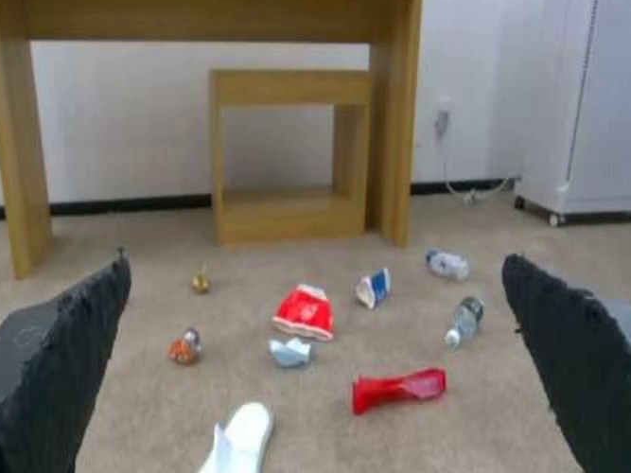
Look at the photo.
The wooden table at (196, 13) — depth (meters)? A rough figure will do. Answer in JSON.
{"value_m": 1.7}

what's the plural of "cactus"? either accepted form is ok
cacti or cactuses

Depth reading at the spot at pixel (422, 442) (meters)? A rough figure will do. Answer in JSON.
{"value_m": 0.8}

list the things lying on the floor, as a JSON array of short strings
["white slipper", "long red item", "crumpled red and white item", "crumpled pale blue item", "crumpled blue and white item", "clear plastic bottle", "clear plastic bottle", "crumpled orange and silver item", "small gold item"]

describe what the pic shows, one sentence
Between two dark gripper fingers, a room with assorted litter scattered over a beige floor, wooden furniture against a white wall and a white cabinet on casters to the right.

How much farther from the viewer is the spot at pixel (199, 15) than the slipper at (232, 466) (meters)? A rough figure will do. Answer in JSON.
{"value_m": 1.0}

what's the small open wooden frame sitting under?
the larger wooden desk

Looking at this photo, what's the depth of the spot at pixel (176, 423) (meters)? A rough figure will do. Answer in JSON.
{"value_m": 0.9}

